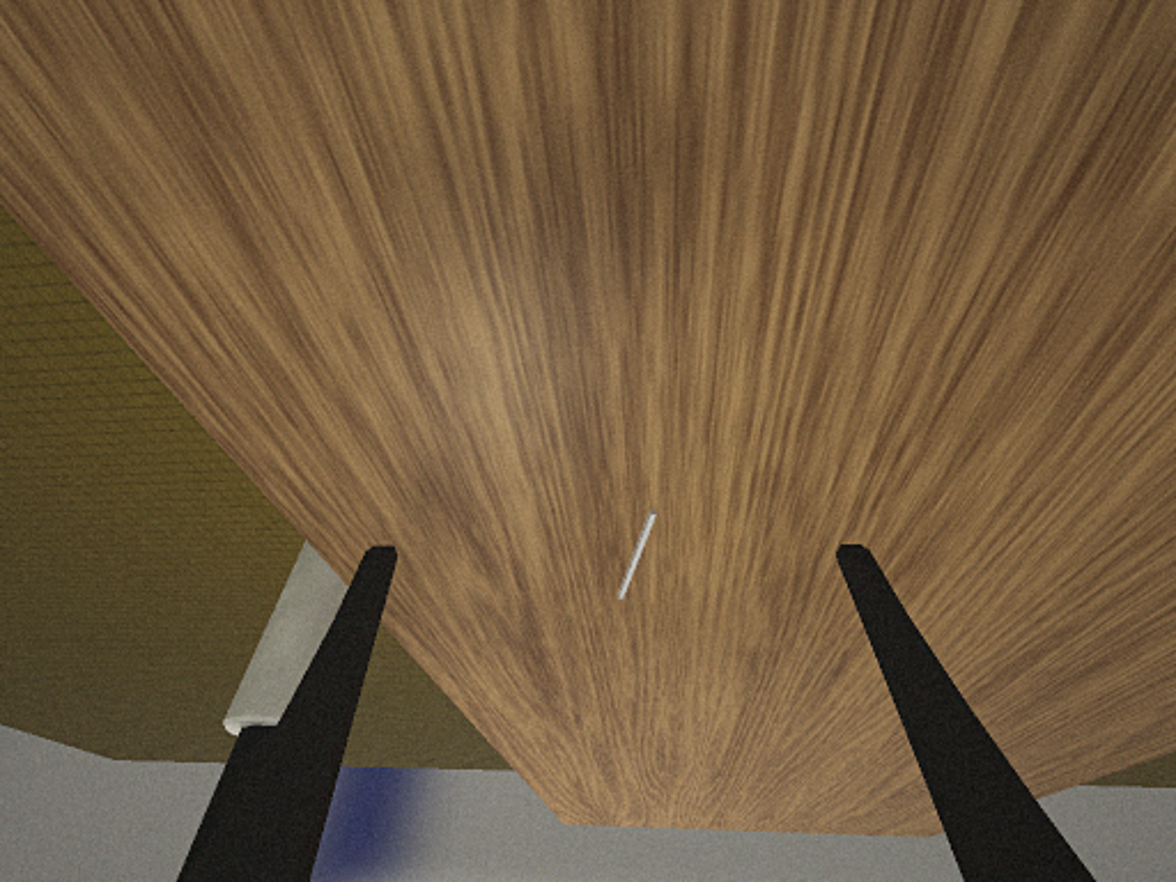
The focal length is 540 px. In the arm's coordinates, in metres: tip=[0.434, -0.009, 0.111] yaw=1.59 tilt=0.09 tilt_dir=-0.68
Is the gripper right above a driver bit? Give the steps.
Driver bit: at (637, 550)
Spot straight below the gripper: (619, 372)
Gap right in the image ~ 0.013 m
Gap up in the image ~ -0.097 m
Image right, in the arm's axes = (cos(yaw), sin(yaw)) = (cos(1.59), sin(1.59)) = (-0.019, 1.000)
Image up, in the arm's axes = (-sin(yaw), cos(yaw)) = (-1.000, -0.019)
Move = gap right * image right + gap up * image up = 0.013 * (-0.019, 1.000) + (-0.097) * (-1.000, -0.019) = (0.097, 0.015) m
New position = tip + move = (0.434, -0.009) + (0.097, 0.015) = (0.531, 0.006) m
Length of the move = sqrt(0.097**2 + 0.015**2) = 0.098 m
Lined up (within 0.02 m)? 0.098 >= 0.02, so no
